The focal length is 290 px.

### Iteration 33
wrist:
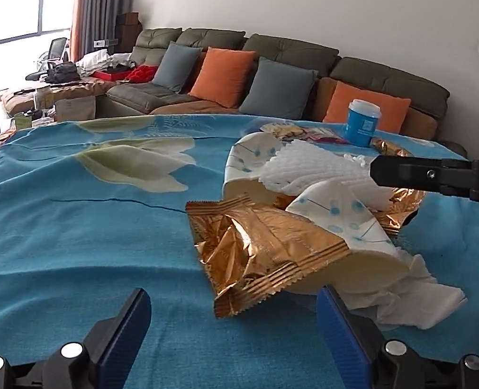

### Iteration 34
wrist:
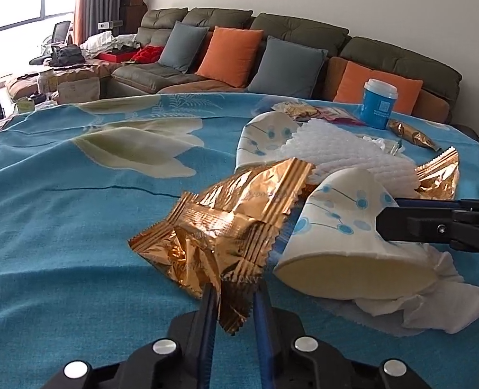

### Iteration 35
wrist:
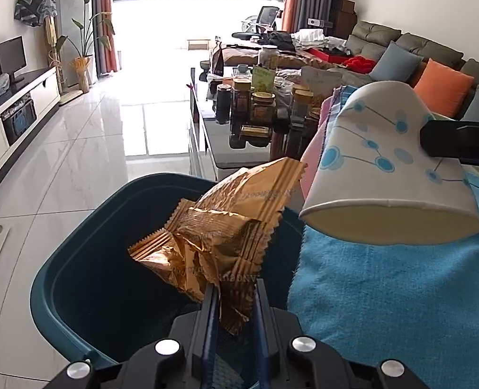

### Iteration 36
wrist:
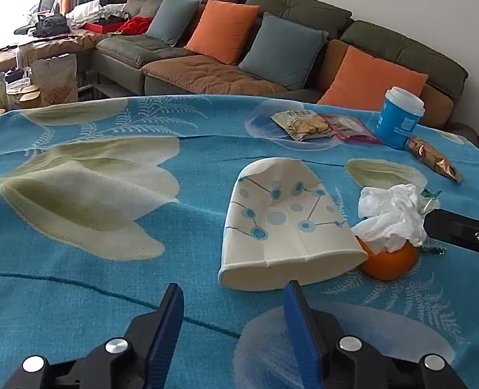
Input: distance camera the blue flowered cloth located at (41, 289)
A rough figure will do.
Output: 13 centimeters from the camera.
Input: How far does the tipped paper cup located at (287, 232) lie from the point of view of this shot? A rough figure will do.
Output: About 16 centimeters.
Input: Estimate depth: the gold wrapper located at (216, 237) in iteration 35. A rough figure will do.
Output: The camera is 12 centimeters from the gold wrapper located at (216, 237) in iteration 35.
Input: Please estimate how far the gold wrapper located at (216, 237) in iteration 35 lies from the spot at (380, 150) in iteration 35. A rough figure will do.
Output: That's roughly 8 centimeters.
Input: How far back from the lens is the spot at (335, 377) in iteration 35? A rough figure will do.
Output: Its depth is about 6 centimeters.
